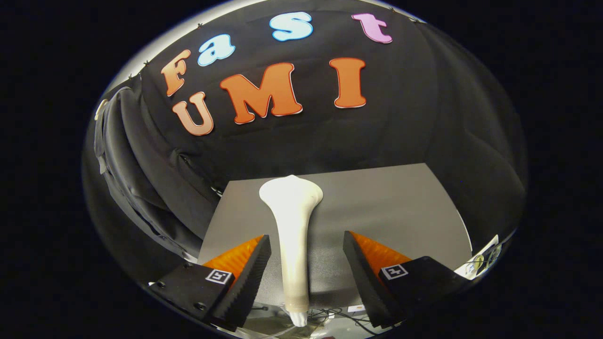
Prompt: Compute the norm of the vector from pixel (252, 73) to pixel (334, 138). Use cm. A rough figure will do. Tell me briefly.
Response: Close to 66 cm.

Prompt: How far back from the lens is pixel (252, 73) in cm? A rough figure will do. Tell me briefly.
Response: I'd say 60 cm.

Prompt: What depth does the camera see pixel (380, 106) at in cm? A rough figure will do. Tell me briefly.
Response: The camera is 72 cm from pixel (380, 106).

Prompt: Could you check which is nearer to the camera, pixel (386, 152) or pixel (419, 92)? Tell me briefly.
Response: It looks like pixel (419, 92) is nearer.

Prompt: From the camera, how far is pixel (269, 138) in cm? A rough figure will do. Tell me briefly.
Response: It's 92 cm away.

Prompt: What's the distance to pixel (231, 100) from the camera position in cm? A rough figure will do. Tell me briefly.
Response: 71 cm.

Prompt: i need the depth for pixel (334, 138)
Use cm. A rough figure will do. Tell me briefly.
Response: The depth is 91 cm.

